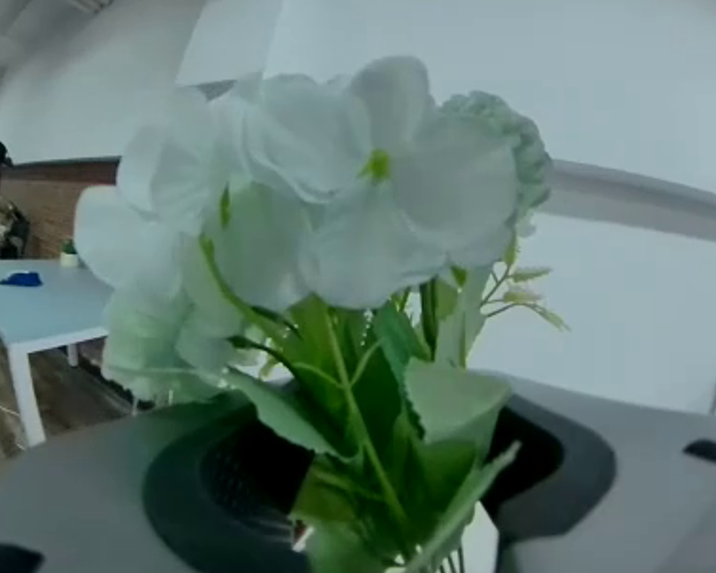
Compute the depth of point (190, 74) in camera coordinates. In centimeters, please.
about 77.3 centimeters
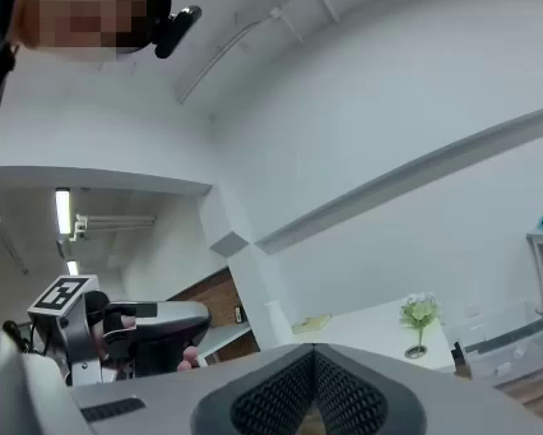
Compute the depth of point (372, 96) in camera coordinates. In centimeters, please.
about 118.5 centimeters
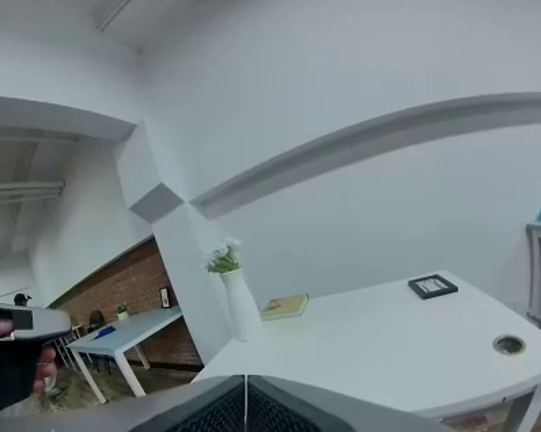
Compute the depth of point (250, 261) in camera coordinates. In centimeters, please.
about 137.1 centimeters
